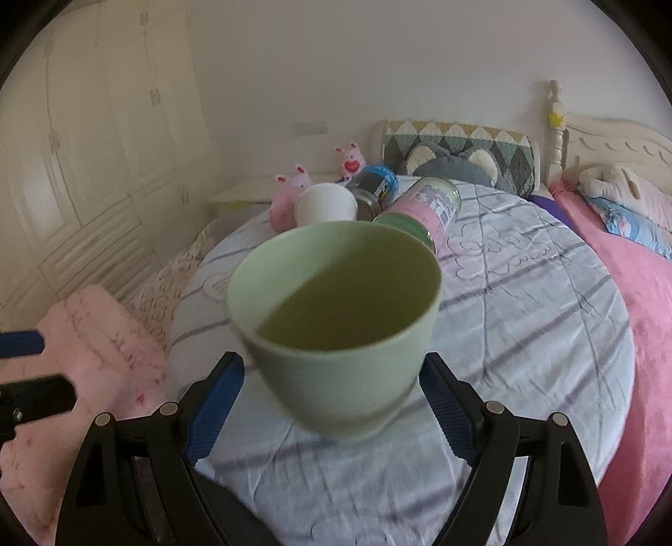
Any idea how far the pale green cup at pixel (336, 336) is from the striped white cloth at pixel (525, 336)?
Around 13.0 cm
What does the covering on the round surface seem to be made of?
Fabric
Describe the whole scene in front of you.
A pale green cup is held up close between the gripper's dark fingers, above a round surface covered with a striped white cloth. Behind it are a white cup, two cans and pink pig-like figures. The room also has white cabinets, pink bedding and a bed with a pale headboard.
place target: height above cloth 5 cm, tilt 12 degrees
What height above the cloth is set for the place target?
5 cm
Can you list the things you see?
I see a green cup, a white cup, two cans, pink pig-like figures, a striped cloth, pillows, pink bedding, a bed headboard and white cabinets.
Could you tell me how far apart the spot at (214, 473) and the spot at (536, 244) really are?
Around 34.9 cm
